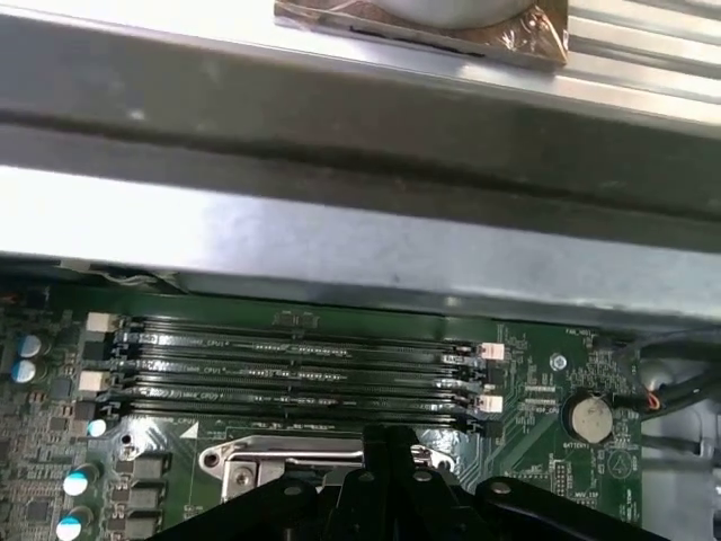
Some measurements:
- Looking at this photo, would you say the case wall near 338,237 is nearer to the camera than the spot at pixel 340,386?
- yes
- Estimate the true distance between the spot at pixel 544,224 and the spot at pixel 653,520. (in inches)
- 10 inches
- Give me the range from the camera to the spot at pixel 99,358. (in inches)
- 6 inches
- Tell me the distance from the viewpoint to the spot at pixel 653,348. (in inches)
- 9 inches
- camera to the spot at pixel 118,284 distance pls
(in inches)
- 7 inches
- Tell me the distance from the viewpoint to the spot at pixel 653,520. (in inches)
- 9 inches
- Quick check: how far is the case wall near 338,237 from the spot at pixel 653,348? (in inches)
- 10 inches
